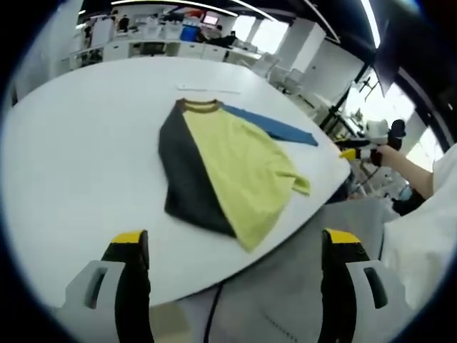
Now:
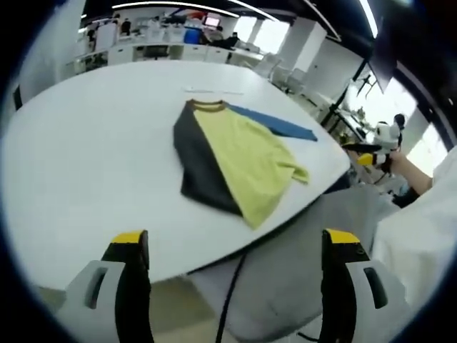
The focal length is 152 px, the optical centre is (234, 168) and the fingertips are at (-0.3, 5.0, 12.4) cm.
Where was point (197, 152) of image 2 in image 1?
[184, 161]
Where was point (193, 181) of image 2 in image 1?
[179, 197]
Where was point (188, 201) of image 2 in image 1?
[174, 220]
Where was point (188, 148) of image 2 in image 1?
[175, 157]
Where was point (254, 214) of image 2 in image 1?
[249, 234]
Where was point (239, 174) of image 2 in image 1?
[232, 186]
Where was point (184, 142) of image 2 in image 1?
[170, 149]
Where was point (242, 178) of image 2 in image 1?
[236, 191]
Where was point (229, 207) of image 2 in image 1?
[220, 228]
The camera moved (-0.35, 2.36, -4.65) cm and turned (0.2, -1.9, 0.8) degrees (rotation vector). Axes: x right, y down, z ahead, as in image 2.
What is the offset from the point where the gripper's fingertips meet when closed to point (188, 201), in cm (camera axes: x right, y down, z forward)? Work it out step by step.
In image 1: (174, 220)
Lens distortion: too large to triangulate
Depth ≈ 26.8 cm
Right of the camera ≈ -8.5 cm
Down from the camera ≈ 6.1 cm
Offset = (right, down, depth) − fingertips = (-8.5, 6.1, 26.8) − (-0.3, 5.0, 12.4) = (-8.2, 1.1, 14.4) cm
Would the fingertips close on that exact spot? no
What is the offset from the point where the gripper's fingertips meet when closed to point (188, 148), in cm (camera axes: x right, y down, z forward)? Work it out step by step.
In image 1: (175, 157)
Lens distortion: small
Corrected for the turn = (175, 157) rotated by (-0.2, 1.9, -0.8) degrees = (181, 158)
Shift in y = 158 − 148 = 10 px
Pixels from centre = 158 − 168 = -10 px
Depth = (focal length × move down − pixels from centre × move ahead) / shift = (152 × 2.36 − (-10) × (-4.65)) / 10 = (358.72 − 46.5) / 10 = 312.22 / 10 = 31.2 cm
Right of the camera ≈ -9.8 cm
Down from the camera ≈ -4.1 cm
Offset = (right, down, depth) − fingertips = (-9.8, -4.1, 31.2) − (-0.3, 5.0, 12.4) = (-9.5, -9.1, 18.8) cm
Would the fingertips close on that exact spot? no
